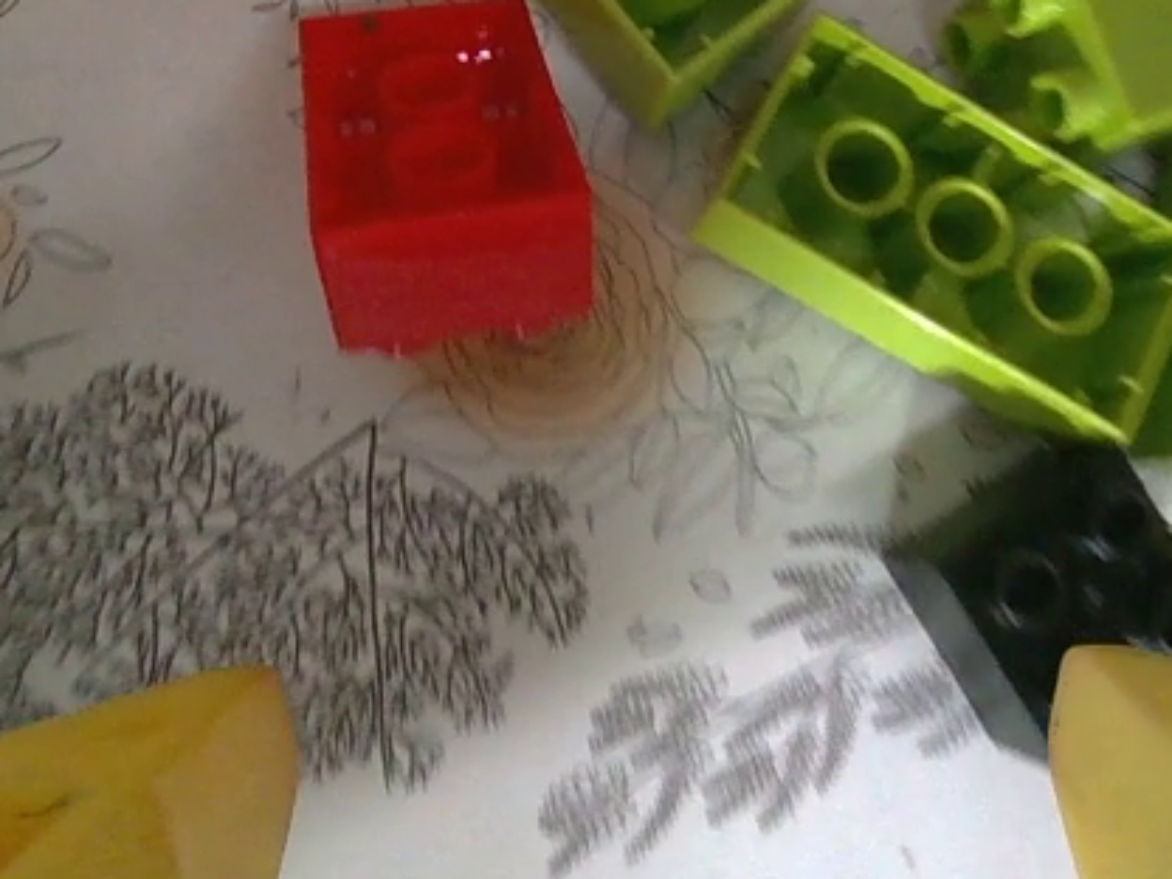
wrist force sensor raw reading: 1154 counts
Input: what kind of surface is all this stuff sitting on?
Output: it's a white surface printed with sketchy leaf and plant drawings.
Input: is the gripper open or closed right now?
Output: it's open
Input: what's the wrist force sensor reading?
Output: 1154 counts
Input: Give your best guess for how wide the red brick near (446,170) is. Reply in plain English.
Output: Just about 31 millimetres.
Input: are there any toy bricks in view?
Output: yes, there are
